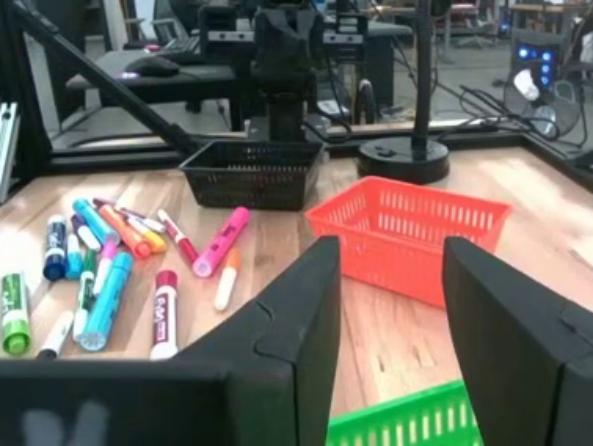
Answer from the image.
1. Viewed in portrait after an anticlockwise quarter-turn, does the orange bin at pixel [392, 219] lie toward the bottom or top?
top
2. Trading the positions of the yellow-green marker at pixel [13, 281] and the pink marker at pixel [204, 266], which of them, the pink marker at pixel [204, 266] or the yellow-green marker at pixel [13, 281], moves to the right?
the yellow-green marker
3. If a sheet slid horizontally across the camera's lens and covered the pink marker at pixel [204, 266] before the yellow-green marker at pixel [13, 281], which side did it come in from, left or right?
right
